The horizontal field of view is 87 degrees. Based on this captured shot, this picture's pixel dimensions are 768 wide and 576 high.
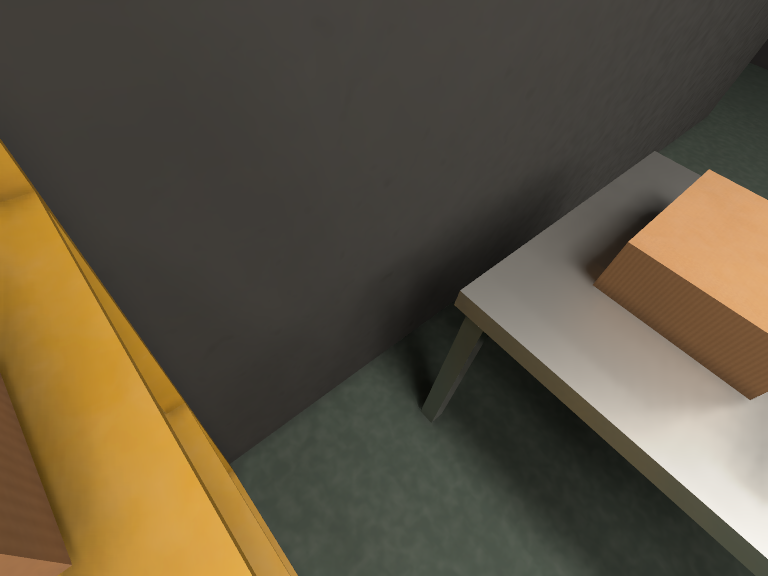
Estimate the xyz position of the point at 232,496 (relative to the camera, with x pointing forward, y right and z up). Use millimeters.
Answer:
(788, -295, -406)

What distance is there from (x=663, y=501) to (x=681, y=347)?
0.91m

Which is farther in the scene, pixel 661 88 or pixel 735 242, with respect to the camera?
pixel 661 88

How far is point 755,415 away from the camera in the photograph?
0.87 meters

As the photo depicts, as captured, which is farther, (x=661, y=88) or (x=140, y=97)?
(x=661, y=88)

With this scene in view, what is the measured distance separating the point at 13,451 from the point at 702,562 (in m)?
1.93

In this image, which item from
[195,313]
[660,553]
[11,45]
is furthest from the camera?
[660,553]

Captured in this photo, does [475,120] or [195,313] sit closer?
[195,313]

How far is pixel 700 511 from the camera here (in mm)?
759

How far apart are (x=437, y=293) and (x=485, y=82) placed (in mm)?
924

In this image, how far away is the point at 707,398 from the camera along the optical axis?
0.88 m

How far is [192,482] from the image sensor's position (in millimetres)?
281

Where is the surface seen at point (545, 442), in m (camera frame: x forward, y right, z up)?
(1.583, 0.631, -0.604)

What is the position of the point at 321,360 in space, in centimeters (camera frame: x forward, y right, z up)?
(136.4, -21.0, -24.4)

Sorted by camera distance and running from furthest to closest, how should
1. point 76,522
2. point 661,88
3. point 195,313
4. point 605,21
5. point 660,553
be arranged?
point 661,88 > point 660,553 > point 605,21 > point 195,313 > point 76,522

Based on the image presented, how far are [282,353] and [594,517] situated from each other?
48.90 inches

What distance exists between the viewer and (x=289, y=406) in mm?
1438

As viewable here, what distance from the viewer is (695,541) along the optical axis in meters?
1.42

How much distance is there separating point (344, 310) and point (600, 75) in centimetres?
117.6

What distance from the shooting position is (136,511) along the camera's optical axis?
0.878ft

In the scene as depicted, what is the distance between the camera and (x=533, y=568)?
1321 millimetres

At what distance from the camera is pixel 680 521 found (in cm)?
145.8

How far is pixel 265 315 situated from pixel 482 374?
3.564 ft
